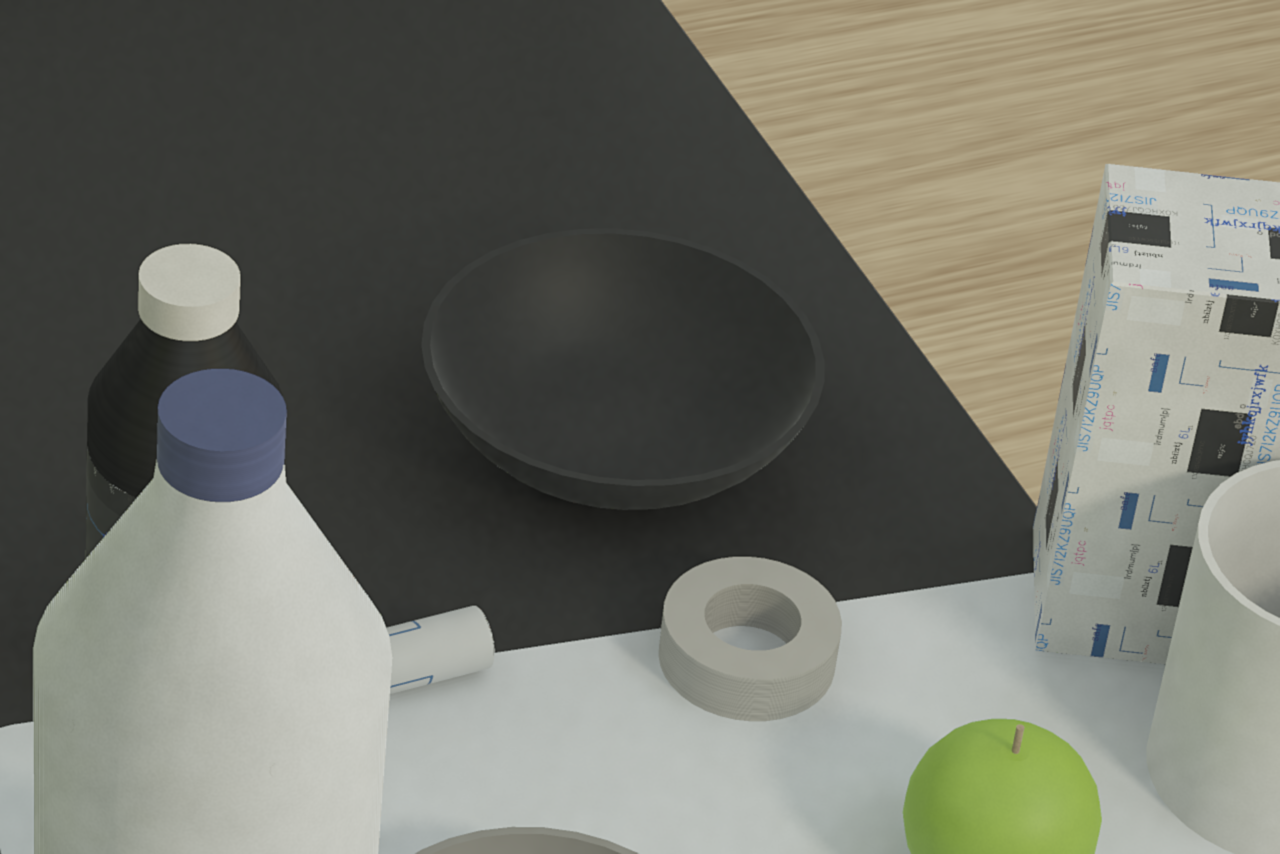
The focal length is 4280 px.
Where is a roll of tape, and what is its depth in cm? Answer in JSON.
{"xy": [743, 671], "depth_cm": 137.9}
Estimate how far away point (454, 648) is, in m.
1.378
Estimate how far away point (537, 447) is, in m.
1.478
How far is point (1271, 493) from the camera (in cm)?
136.6
